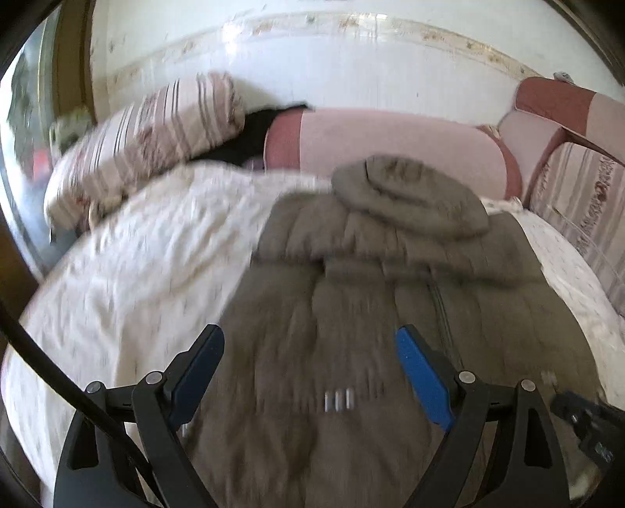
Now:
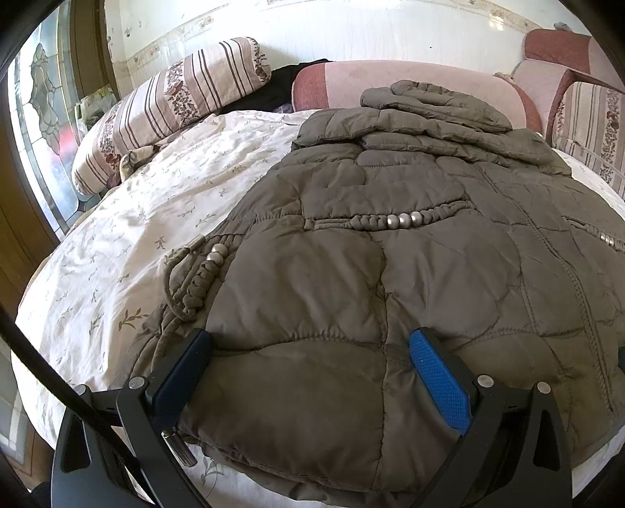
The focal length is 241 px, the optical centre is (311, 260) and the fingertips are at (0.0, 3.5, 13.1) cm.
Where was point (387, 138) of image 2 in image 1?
[348, 266]
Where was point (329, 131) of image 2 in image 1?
[290, 250]
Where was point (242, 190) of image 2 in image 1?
[204, 310]
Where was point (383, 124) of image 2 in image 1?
[346, 249]
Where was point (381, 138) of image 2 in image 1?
[342, 266]
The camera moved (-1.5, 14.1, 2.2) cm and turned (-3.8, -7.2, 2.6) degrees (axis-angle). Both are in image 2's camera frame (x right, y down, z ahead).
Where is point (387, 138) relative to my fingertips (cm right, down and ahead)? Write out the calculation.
Same point in image 1: (348, 266)
Lens distortion: too large to triangulate
Estimated depth ≈ 26.5 cm
Right of the camera ≈ 9.6 cm
Down from the camera ≈ -15.5 cm
Offset = (right, down, depth) - fingertips = (9.6, -15.5, 26.5) - (0.0, 3.5, 13.1) = (9.6, -19.0, 13.4) cm
Between the fingers? no
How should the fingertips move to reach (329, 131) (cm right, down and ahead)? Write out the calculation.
Same point in image 1: (290, 250)
Lens distortion: too large to triangulate
Estimated depth ≈ 29.1 cm
Right of the camera ≈ 2.5 cm
Down from the camera ≈ -17.6 cm
Offset = (right, down, depth) - fingertips = (2.5, -17.6, 29.1) - (0.0, 3.5, 13.1) = (2.5, -21.1, 16.0) cm
Between the fingers? no
